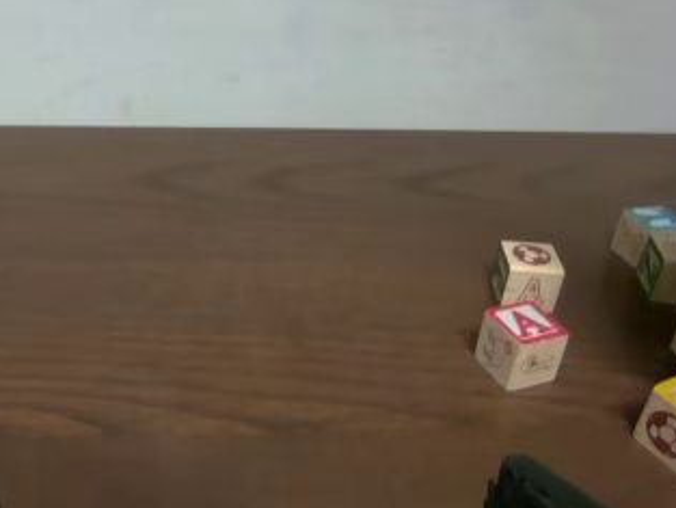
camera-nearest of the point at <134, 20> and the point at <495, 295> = The point at <495, 295>
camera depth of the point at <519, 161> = 58.6 centimeters
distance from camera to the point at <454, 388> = 35.8 centimeters
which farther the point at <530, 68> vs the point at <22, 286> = The point at <530, 68>
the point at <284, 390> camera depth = 34.2 centimeters
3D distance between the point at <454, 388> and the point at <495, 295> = 8.6 centimeters
